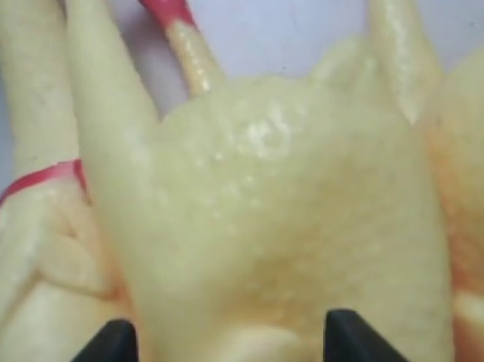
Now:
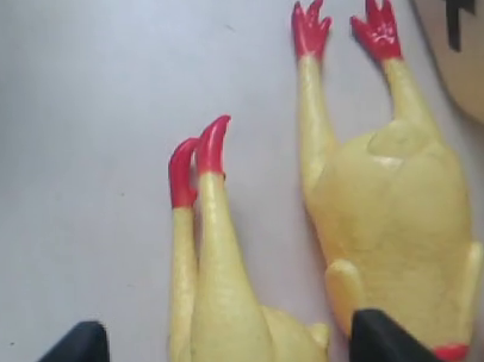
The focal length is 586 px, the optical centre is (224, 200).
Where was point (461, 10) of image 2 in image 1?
out of view
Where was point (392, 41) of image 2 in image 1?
out of view
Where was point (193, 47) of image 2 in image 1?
out of view
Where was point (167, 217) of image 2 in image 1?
hidden
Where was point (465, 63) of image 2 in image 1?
out of view
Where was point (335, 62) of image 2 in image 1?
out of view
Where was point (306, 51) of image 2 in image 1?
out of view
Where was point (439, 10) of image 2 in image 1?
out of view
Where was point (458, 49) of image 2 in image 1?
out of view
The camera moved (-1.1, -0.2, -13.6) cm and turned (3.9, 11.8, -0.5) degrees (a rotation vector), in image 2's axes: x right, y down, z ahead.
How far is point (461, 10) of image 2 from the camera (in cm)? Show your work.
Same point in image 1: out of view, so can't triangulate
Depth ≈ 32.6 cm
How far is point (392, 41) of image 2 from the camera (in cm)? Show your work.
Same point in image 1: out of view, so can't triangulate
Depth ≈ 36.8 cm
